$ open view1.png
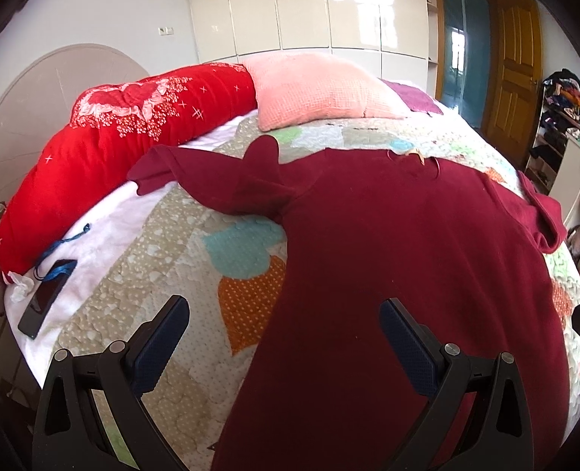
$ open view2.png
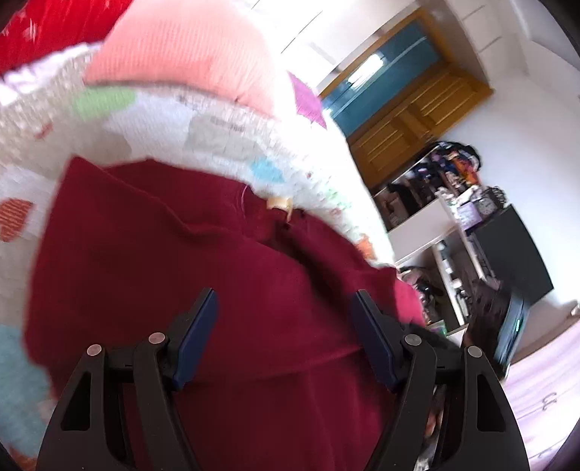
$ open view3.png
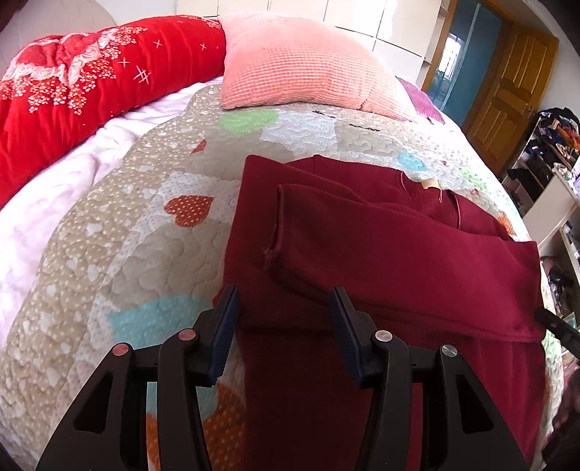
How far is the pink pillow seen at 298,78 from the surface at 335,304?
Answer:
Somewhere around 34.9cm.
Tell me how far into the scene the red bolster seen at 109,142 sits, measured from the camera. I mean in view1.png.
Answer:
About 31.3cm.
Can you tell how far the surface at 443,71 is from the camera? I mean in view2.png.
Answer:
The camera is 186.5cm from the surface at 443,71.
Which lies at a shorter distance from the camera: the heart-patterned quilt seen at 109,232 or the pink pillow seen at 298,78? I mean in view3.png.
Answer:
I'd say the heart-patterned quilt.
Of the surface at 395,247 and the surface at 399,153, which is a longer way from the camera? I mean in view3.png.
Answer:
The surface at 399,153.
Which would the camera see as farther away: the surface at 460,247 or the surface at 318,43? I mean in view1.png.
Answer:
The surface at 318,43, it's more distant.
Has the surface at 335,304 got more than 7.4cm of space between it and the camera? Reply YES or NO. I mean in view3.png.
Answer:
YES.
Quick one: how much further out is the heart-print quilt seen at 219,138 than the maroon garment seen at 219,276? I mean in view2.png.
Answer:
Roughly 11.2cm.
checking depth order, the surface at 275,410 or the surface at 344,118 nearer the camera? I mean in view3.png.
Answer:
The surface at 275,410, it seems.
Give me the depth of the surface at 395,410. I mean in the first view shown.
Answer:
Maybe 11.2cm.
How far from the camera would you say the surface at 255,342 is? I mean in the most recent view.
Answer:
Around 12.1cm.
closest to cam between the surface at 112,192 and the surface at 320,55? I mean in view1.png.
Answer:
the surface at 112,192
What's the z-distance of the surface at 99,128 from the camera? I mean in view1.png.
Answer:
Close to 29.9cm.
